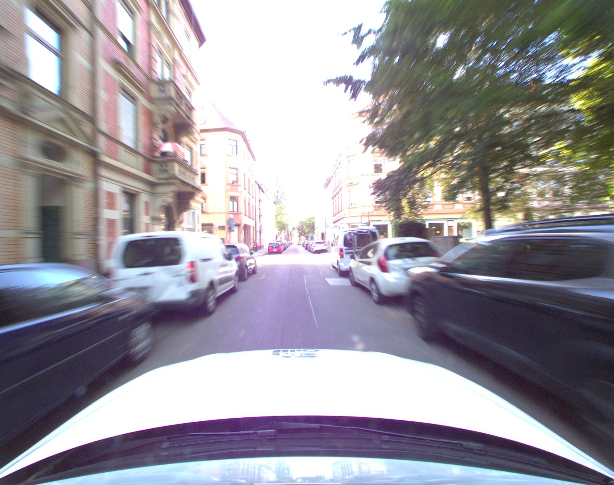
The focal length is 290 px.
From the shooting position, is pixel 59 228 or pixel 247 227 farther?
pixel 247 227

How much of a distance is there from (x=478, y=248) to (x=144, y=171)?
1241 centimetres

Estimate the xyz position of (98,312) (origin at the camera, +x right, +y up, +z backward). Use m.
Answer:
(-2.15, -0.71, -2.88)

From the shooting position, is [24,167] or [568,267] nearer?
[568,267]

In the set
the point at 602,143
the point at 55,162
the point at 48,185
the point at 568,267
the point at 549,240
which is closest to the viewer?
the point at 568,267

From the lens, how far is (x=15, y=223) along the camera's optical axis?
6130mm

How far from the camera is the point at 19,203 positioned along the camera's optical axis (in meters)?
6.24

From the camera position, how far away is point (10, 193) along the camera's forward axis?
240 inches

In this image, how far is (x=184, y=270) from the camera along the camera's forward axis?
5387 millimetres

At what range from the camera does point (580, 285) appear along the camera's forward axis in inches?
88.1

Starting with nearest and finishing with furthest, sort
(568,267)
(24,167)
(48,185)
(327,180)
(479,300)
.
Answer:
(568,267) → (479,300) → (24,167) → (48,185) → (327,180)

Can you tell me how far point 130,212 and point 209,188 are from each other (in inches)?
876

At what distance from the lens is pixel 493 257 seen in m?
3.18

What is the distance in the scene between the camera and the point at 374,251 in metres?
6.94

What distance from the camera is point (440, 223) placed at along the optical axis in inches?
1234

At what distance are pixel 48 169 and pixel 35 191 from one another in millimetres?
738

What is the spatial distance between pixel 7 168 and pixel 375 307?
874cm

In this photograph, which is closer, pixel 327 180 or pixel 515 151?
pixel 515 151

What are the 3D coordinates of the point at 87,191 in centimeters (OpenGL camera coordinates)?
(-670, 154, -844)

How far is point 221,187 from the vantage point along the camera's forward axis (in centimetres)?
3246

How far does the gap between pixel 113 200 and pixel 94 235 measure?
1.50m

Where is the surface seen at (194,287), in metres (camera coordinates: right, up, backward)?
(-2.15, -0.83, -5.39)

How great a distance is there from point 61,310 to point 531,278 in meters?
4.13
